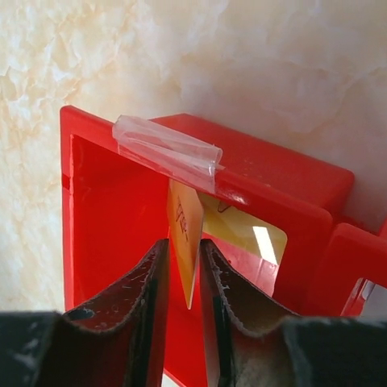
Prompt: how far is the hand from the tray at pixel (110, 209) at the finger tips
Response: 5.6 cm.

